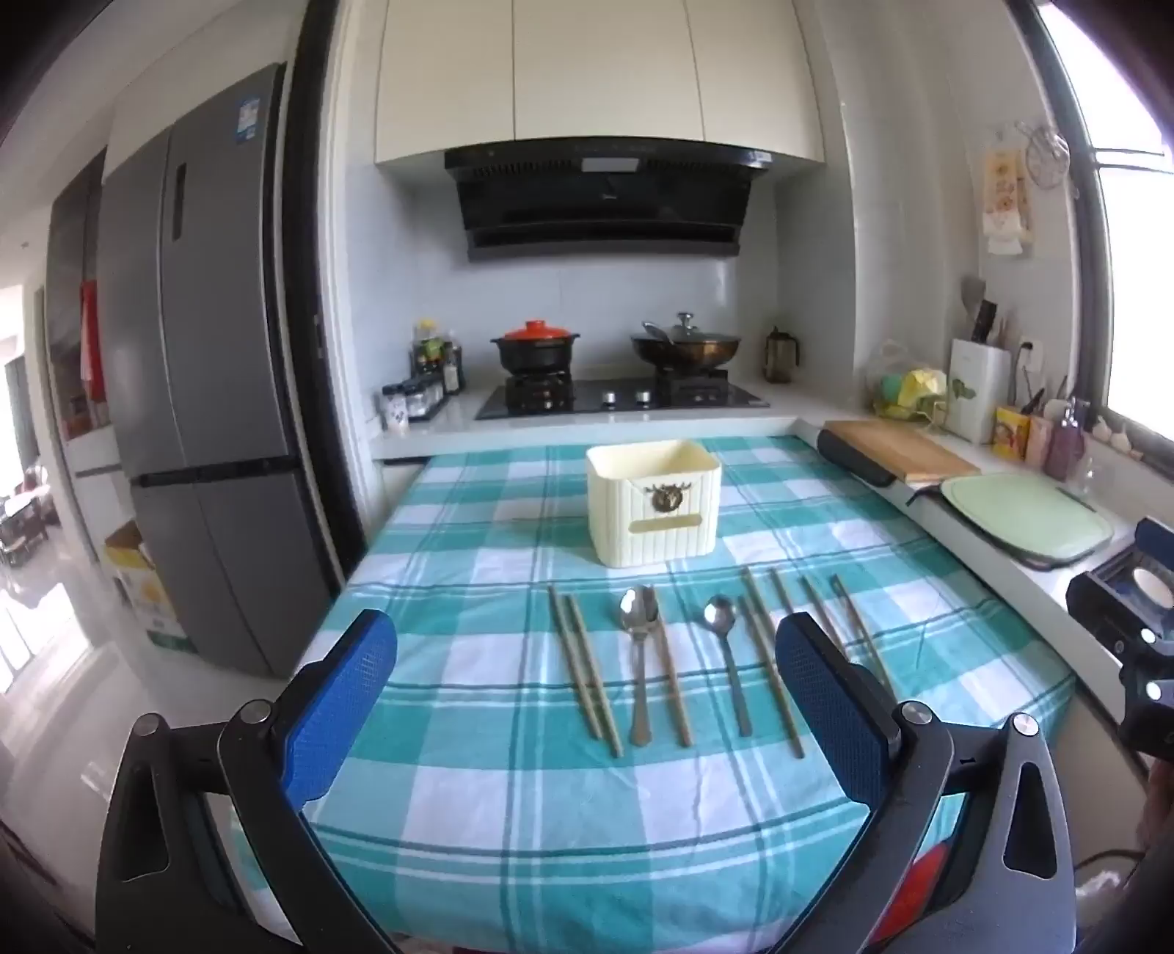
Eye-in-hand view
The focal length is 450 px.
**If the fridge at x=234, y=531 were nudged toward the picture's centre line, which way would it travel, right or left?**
right

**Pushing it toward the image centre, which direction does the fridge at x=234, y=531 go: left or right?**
right

